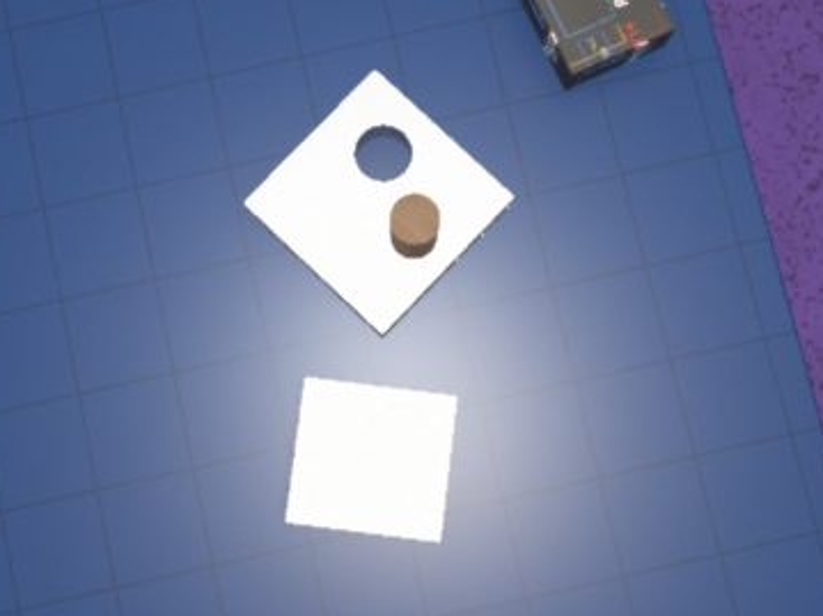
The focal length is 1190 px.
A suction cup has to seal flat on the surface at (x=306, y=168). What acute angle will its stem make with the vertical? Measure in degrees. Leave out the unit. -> 0
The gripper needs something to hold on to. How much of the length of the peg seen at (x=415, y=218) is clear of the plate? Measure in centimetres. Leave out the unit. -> 4.6
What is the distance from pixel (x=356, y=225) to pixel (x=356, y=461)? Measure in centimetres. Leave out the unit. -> 12.8
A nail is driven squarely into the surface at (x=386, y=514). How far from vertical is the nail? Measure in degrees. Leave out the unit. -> 0
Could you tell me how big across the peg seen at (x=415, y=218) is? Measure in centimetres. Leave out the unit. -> 2.5
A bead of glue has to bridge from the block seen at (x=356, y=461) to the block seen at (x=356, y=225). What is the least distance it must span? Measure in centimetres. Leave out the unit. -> 2.8
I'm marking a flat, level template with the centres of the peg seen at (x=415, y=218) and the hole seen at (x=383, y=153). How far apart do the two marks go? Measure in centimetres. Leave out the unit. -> 4.5
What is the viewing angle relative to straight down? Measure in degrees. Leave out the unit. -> 7
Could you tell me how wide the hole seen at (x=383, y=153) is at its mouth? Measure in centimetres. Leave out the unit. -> 3.1
